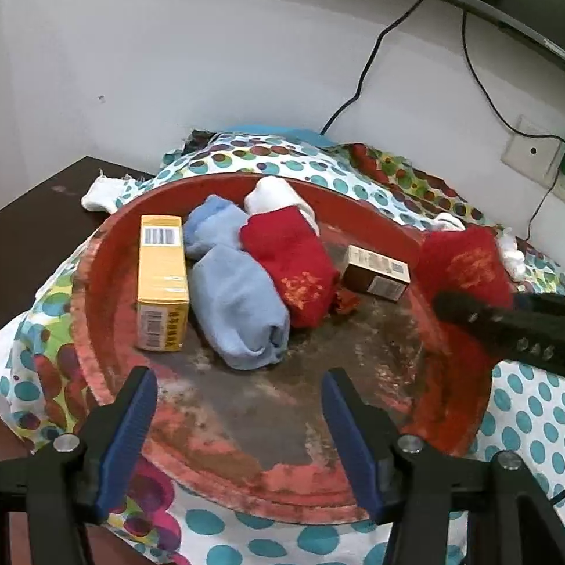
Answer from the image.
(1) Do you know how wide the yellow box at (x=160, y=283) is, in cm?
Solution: 3.1 cm
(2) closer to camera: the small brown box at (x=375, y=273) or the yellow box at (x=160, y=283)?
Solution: the yellow box
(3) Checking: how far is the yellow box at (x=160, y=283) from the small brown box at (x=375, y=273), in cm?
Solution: 18.8 cm
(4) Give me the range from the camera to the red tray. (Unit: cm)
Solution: 18.4 cm
